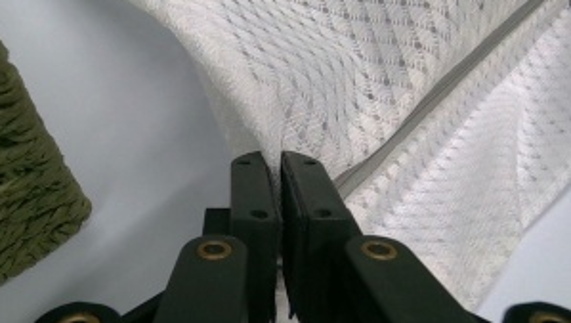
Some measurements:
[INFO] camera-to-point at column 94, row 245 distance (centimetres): 12.4
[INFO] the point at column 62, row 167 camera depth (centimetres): 9.1
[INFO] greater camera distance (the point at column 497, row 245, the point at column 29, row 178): point at column 497, row 245
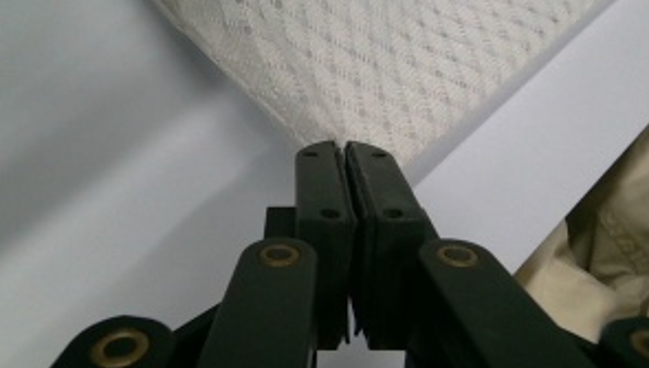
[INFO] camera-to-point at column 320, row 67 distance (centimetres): 11.3
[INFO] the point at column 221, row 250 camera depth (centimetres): 12.0
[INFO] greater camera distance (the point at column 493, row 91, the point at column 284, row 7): point at column 493, row 91
